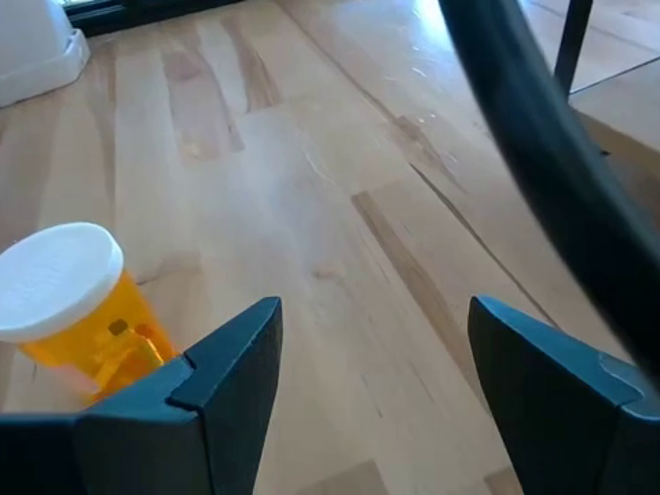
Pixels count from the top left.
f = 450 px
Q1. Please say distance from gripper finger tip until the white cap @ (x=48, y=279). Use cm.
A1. Close to 11.1 centimeters.

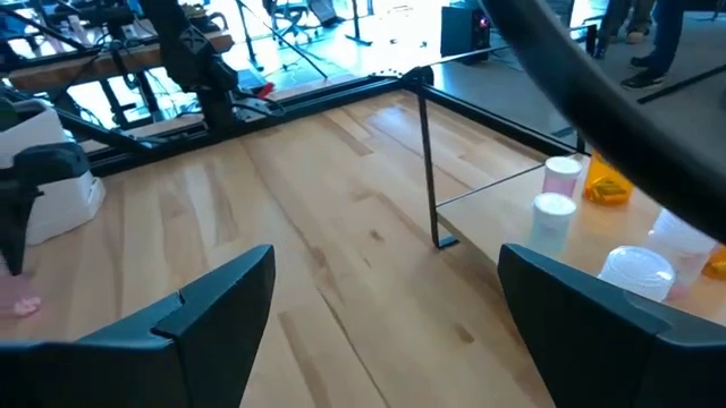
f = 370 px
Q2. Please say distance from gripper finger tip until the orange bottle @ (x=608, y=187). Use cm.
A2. Close to 32.4 centimeters.

